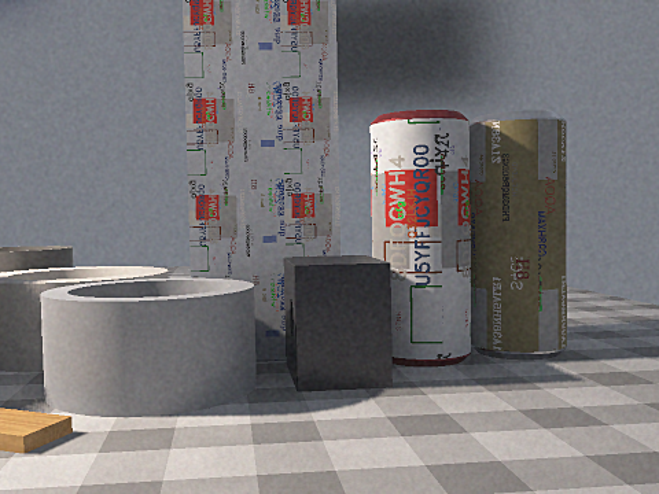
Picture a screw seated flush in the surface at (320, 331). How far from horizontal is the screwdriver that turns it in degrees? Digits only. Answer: 0
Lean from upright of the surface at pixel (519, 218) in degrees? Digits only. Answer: 0
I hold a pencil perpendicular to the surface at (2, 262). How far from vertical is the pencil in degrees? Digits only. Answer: 90
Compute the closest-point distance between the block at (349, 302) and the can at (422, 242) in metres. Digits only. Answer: 0.005
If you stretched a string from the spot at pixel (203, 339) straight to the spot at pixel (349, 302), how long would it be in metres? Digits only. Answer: 0.070
